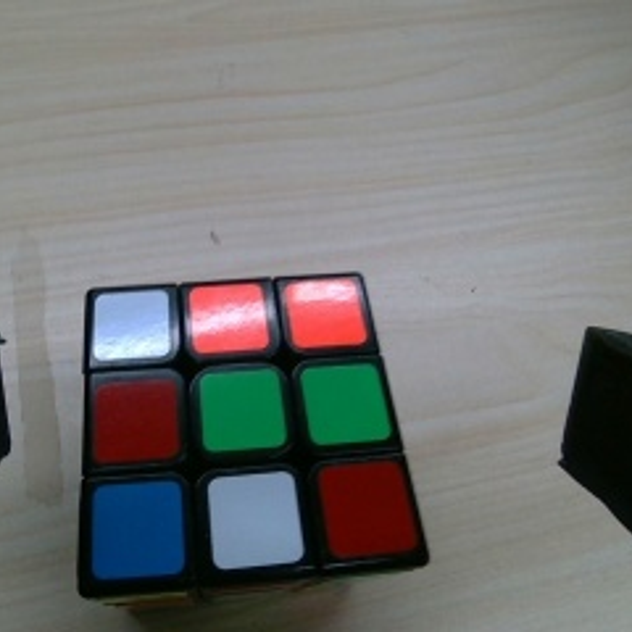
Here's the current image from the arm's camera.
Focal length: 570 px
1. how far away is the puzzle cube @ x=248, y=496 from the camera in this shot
9.4 cm
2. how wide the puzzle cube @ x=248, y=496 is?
5.4 cm
